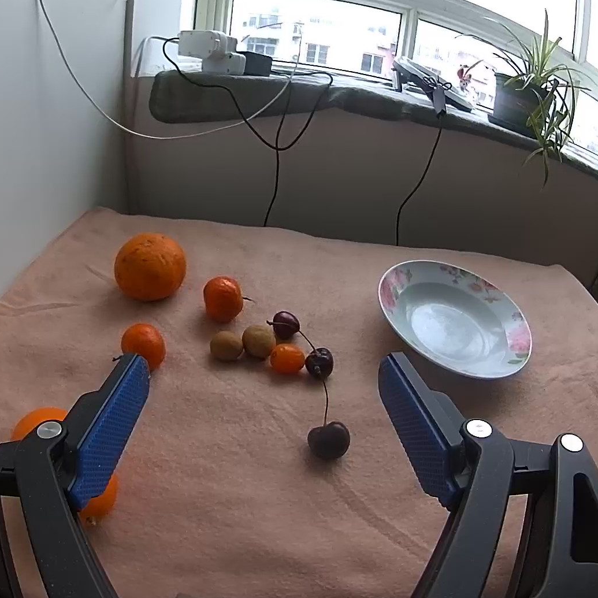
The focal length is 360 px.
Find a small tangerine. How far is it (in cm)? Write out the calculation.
Pixel: (142, 345)
Opposite edges: (124, 329), (165, 357)
Apparent span = sqrt((165 - 124)^2 + (357 - 329)^2) = 50 px
Actual span ≈ 3.8 cm
Distance from the camera = focal length * actual span / apparent span = 360 * 3.8 / 50 = 27.4 cm
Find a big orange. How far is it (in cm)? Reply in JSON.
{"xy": [148, 265], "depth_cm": 31.5}
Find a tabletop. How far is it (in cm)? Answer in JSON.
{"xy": [249, 501], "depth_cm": 18.2}
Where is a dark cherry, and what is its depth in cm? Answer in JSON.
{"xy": [329, 440], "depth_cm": 20.7}
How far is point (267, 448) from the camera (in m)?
0.218
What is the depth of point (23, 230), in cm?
32.8
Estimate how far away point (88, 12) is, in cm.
34.2
